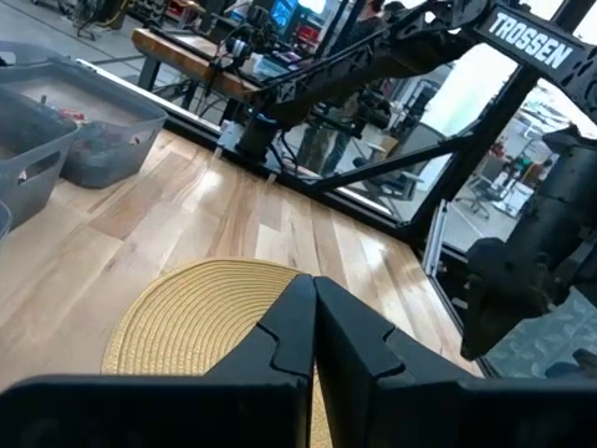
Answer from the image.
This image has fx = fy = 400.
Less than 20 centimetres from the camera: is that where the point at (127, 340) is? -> Nope
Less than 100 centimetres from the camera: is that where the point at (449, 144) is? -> Yep
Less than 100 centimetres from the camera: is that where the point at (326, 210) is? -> Yep
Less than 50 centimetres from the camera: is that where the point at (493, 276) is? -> Yep
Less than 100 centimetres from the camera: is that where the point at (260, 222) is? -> Yep
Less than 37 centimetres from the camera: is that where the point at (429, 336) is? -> Nope
